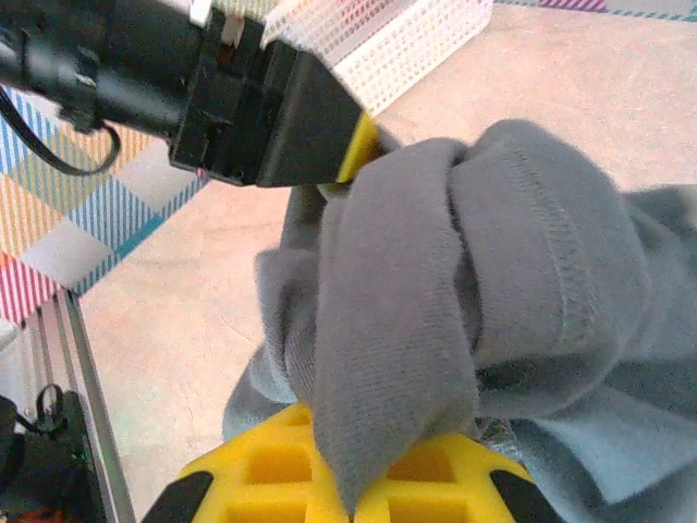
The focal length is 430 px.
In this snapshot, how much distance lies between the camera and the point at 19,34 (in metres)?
0.15

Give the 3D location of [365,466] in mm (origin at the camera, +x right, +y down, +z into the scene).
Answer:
(3, 31, 64)

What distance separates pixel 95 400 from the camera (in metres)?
0.47

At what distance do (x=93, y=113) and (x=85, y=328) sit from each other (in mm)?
492

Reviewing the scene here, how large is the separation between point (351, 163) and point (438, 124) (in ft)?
1.09

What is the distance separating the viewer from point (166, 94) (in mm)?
166

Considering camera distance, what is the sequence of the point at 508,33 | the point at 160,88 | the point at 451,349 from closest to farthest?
the point at 451,349 → the point at 160,88 → the point at 508,33

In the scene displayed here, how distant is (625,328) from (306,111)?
13.5 cm

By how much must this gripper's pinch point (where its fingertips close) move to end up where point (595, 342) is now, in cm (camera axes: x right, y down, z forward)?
(5.4, -1.8, 0.1)

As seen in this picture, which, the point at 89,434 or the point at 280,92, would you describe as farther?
the point at 89,434

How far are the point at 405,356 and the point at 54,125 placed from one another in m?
0.63

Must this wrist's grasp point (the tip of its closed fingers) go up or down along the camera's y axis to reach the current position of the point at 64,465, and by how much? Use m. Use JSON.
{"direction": "down", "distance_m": 0.156}

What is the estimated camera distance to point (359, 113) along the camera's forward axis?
18.6 cm

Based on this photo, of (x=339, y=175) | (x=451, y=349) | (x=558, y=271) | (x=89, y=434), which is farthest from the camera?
(x=89, y=434)

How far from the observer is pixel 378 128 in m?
0.20

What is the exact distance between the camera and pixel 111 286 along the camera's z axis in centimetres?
58.6

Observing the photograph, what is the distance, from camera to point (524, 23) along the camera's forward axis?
52.4 cm

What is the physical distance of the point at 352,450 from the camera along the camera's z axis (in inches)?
2.48

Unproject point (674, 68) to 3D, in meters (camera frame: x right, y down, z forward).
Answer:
(0.308, -0.181, 0.394)

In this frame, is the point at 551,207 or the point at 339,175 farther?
the point at 339,175

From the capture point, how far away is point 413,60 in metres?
0.50

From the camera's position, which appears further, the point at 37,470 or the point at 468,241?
the point at 37,470

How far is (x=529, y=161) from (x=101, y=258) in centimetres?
69.0

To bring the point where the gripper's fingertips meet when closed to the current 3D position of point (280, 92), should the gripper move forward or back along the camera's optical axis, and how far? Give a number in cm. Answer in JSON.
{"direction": "forward", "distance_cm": 7.9}

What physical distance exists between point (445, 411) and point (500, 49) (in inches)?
21.91

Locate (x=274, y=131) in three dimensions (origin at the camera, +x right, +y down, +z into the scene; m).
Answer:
(-0.028, -0.054, 0.176)

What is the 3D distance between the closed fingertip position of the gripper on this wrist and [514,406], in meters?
0.04
